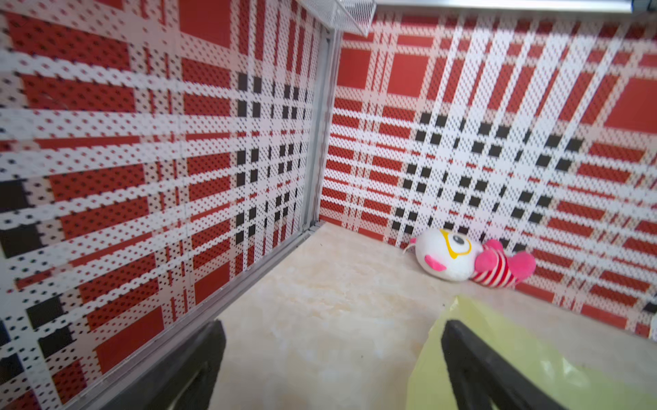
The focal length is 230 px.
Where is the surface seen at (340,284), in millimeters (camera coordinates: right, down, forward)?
(16, 130, 392)

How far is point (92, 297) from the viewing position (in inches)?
8.99

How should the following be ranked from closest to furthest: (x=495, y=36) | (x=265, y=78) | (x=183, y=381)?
(x=183, y=381) < (x=265, y=78) < (x=495, y=36)

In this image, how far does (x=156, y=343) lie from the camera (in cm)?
30.0

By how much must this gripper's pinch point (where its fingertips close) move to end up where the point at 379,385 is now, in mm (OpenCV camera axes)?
(53, 140, 160)

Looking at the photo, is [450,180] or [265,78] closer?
[265,78]

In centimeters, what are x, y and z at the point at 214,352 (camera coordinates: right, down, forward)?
(-4.6, 5.4, 8.9)

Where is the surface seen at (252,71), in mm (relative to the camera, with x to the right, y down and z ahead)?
(-116, -178, 334)

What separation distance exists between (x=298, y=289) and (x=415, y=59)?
0.452 metres

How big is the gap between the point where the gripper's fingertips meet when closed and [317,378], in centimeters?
20.3

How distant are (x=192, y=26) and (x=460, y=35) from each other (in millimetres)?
425

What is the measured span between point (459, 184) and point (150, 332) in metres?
0.572

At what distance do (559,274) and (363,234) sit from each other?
410 mm

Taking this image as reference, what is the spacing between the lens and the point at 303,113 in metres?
0.491

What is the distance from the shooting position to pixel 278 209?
0.505 m

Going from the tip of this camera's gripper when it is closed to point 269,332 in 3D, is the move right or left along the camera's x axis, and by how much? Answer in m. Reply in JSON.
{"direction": "left", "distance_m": 0.079}

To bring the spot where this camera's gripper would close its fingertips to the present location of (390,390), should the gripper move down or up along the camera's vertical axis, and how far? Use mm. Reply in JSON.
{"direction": "down", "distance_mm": 142}

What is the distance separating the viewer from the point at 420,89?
460 mm

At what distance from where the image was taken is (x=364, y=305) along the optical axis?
356 mm

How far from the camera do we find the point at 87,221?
20.9 centimetres

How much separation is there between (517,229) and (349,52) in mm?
490

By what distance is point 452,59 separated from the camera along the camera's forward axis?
16.79 inches

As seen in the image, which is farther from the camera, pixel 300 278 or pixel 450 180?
pixel 450 180

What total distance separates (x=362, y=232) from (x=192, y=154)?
428mm

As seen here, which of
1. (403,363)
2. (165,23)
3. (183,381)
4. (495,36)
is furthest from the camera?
(495,36)

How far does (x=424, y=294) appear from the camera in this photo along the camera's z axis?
0.405 meters
